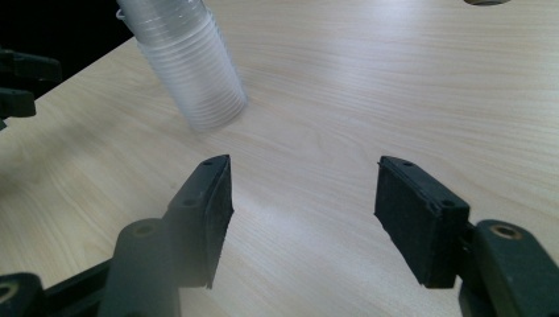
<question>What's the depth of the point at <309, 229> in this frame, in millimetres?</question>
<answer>about 189 mm</answer>
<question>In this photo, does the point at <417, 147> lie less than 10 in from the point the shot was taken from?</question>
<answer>yep</answer>
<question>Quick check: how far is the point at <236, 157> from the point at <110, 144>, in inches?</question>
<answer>about 6.7 in</answer>
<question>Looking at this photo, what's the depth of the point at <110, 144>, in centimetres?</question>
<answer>about 32.4 cm</answer>
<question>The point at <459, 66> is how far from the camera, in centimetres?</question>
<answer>about 25.2 cm</answer>
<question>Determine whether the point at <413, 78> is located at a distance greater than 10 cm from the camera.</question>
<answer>yep</answer>
